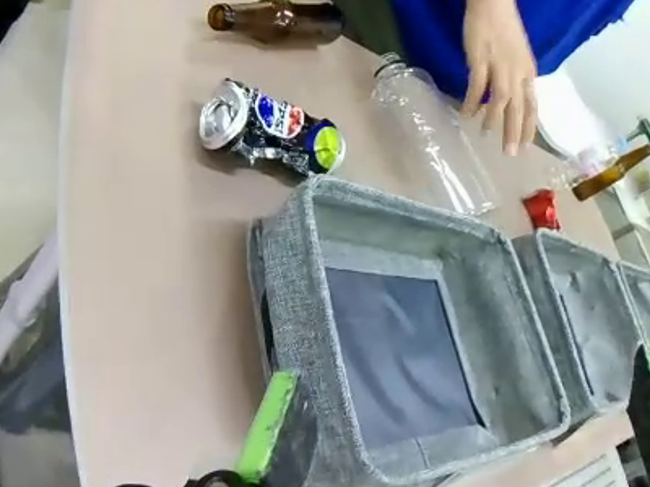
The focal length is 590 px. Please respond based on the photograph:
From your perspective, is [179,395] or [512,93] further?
[512,93]

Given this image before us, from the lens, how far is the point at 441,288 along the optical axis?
0.609 metres

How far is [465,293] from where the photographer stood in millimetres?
605

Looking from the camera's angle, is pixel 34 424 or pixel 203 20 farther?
pixel 34 424

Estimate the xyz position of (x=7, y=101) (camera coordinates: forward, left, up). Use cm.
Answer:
(128.5, 79.1, 33.9)

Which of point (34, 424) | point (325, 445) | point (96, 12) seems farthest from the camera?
point (34, 424)

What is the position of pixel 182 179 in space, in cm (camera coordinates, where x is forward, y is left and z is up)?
(44.7, 11.1, 4.9)

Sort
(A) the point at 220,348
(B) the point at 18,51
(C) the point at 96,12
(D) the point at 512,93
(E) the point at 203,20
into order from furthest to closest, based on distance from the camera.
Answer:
(B) the point at 18,51 > (D) the point at 512,93 > (E) the point at 203,20 > (C) the point at 96,12 > (A) the point at 220,348

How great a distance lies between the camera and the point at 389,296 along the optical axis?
54.6cm

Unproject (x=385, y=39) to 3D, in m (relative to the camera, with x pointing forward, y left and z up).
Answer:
(0.902, -0.095, 0.326)

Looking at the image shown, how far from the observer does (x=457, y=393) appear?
21.59 inches

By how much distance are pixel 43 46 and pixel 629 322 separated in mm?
1538

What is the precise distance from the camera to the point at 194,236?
43.0 centimetres

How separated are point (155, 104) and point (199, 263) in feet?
0.463

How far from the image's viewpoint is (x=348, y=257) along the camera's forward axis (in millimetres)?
522

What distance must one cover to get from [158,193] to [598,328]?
679mm

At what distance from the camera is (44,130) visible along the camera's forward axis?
133.4 cm

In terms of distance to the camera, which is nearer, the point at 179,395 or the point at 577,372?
the point at 179,395

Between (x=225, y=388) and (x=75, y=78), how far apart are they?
25.5 centimetres

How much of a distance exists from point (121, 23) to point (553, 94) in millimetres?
1377

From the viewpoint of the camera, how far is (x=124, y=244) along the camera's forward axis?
1.261ft

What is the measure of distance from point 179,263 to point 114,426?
130 mm

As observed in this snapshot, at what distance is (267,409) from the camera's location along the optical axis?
129mm
